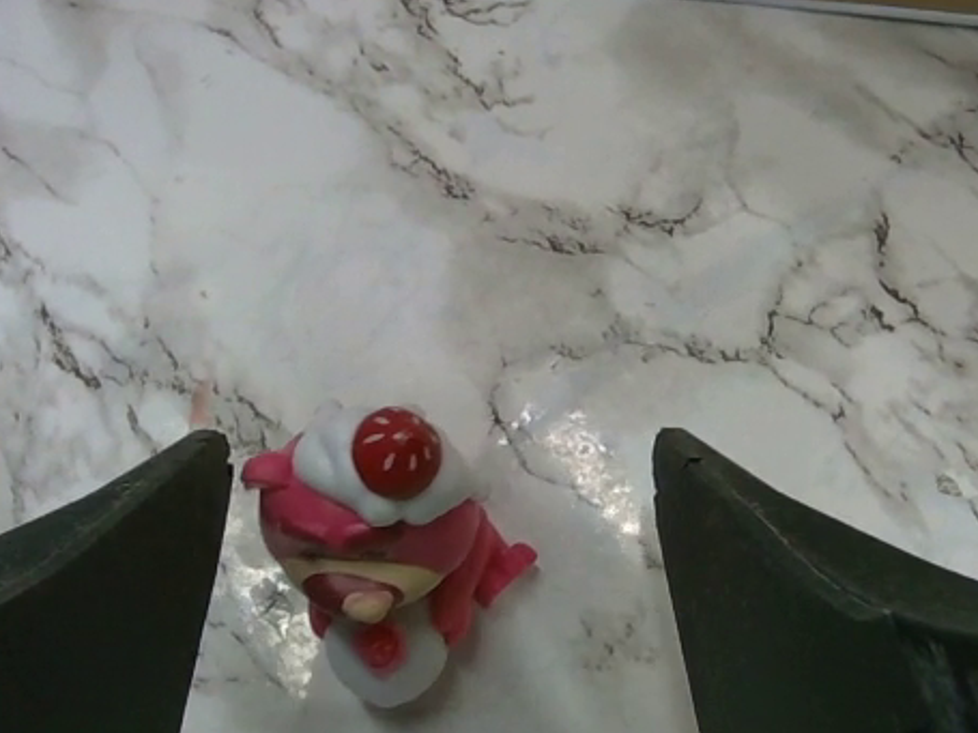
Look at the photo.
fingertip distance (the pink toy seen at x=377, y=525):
2.8 cm
